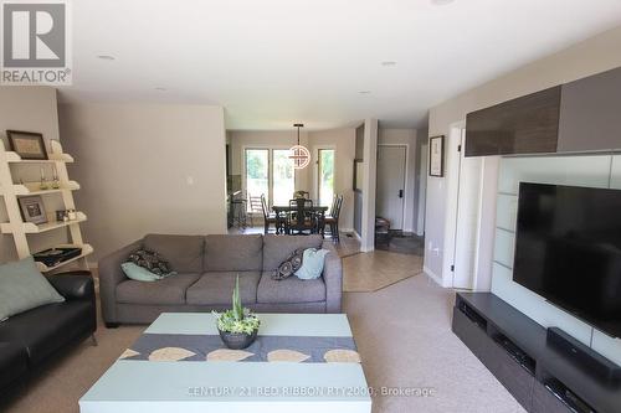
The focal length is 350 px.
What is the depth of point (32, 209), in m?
3.486
